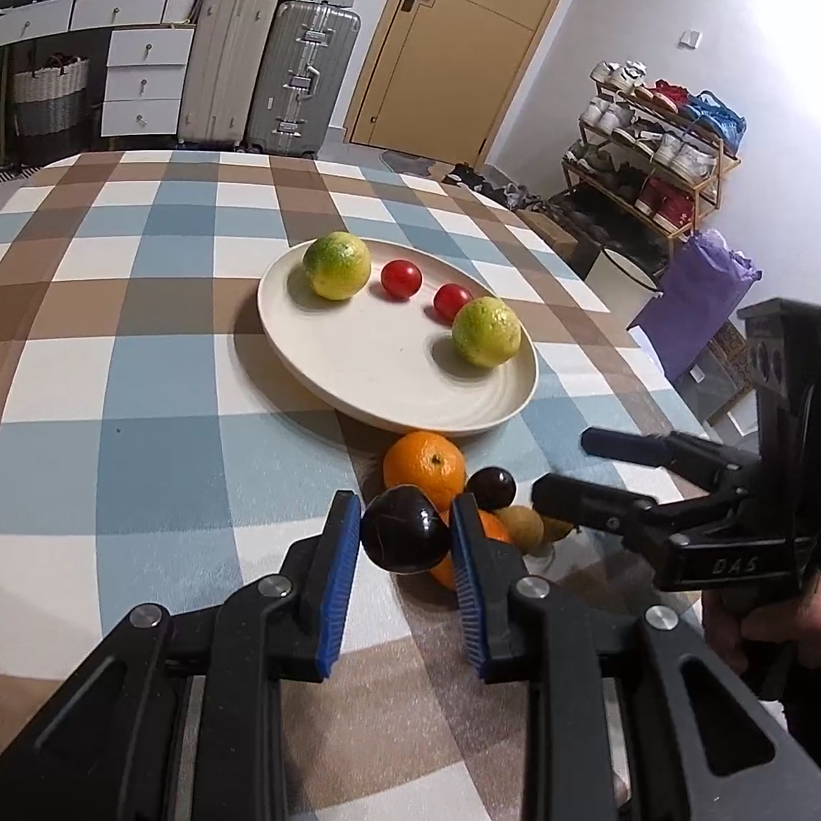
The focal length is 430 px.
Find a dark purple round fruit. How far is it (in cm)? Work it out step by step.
Location: (405, 531)
Opposite edges: (368, 556), (436, 511)
Size in the image = sqrt((436 - 368)^2 + (556 - 511)^2) = 82 px
Real size ≈ 2.4 cm
Depth = focal length * real size / size in the image = 430 * 2.4 / 82 = 12.6 cm
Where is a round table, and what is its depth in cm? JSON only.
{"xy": [68, 390], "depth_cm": 18.3}
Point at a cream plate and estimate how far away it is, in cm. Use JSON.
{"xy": [418, 404], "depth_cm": 26.4}
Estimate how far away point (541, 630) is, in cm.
6.7
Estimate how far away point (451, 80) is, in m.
1.974
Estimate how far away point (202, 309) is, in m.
0.261
